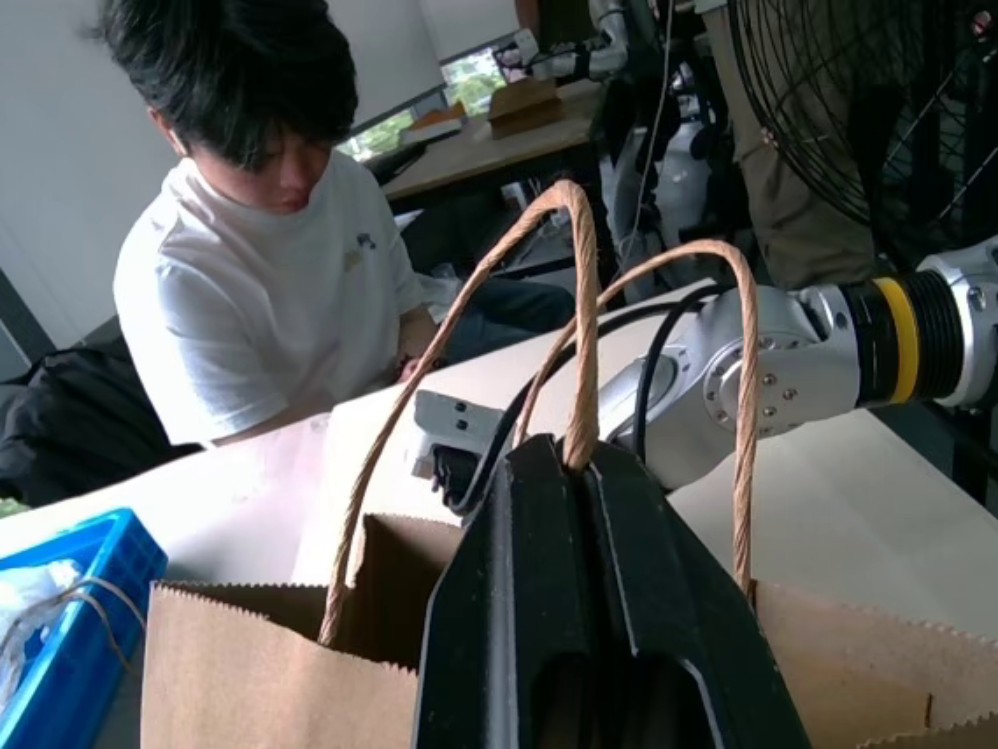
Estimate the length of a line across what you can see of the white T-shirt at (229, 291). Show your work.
Real span ~ 40.0 cm
Edge pixels: (121, 320), (403, 246)
Span in the image = sqrt((403 - 121)**2 + (320 - 246)**2) = 292 px
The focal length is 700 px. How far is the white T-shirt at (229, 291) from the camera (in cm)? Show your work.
Depth = focal length * real span / span in the image = 700 * 40.0 / 292 = 95.9 cm
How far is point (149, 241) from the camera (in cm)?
81.6
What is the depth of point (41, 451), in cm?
84.5
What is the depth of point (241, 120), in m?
0.684
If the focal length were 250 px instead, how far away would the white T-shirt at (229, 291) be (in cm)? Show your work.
Depth = focal length * real span / span in the image = 250 * 40.0 / 292 = 34.2 cm
